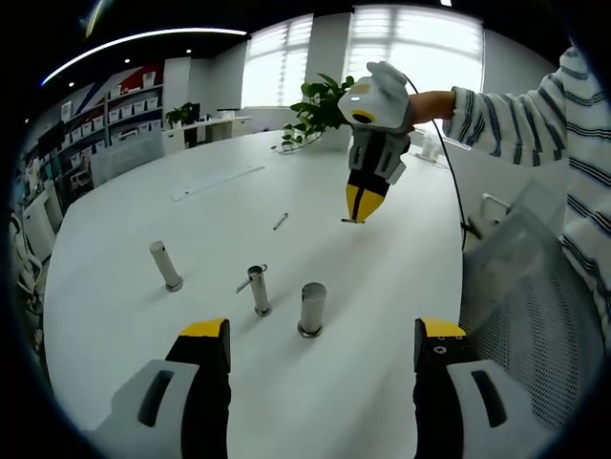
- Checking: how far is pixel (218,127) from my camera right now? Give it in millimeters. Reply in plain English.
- In this image, the depth of pixel (218,127) is roughly 2814 mm.
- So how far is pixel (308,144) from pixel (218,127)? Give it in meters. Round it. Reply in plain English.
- Measured point to point, pixel (308,144) and pixel (218,127) are 2.89 m apart.
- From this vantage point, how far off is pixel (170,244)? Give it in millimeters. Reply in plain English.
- From where the picture was taken, pixel (170,244) is about 266 mm away.
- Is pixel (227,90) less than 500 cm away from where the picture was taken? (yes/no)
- yes
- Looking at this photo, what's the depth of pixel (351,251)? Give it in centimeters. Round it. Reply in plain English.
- The distance between the lens and pixel (351,251) is 30 cm.
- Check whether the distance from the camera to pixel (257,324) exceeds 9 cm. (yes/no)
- yes
